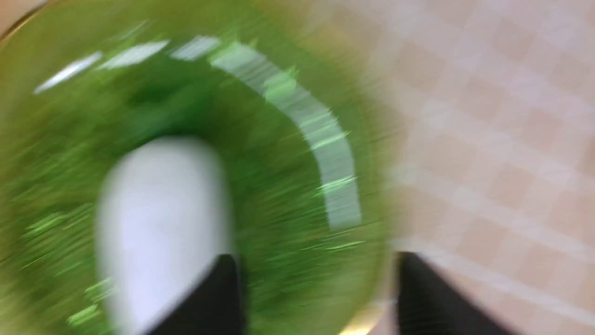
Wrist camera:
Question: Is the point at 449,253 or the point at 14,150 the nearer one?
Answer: point at 14,150

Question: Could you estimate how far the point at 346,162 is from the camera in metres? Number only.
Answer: 0.260

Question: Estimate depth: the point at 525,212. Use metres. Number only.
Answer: 0.288

